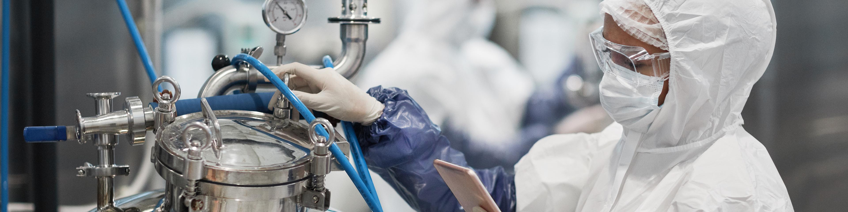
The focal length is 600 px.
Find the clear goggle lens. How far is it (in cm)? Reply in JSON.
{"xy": [629, 61], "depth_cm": 93.9}
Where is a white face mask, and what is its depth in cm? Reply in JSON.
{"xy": [629, 98], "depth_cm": 94.2}
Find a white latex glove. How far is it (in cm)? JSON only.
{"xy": [329, 93], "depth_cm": 96.2}
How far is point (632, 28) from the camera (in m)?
0.91
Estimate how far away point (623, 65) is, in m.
0.95
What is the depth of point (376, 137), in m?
1.02
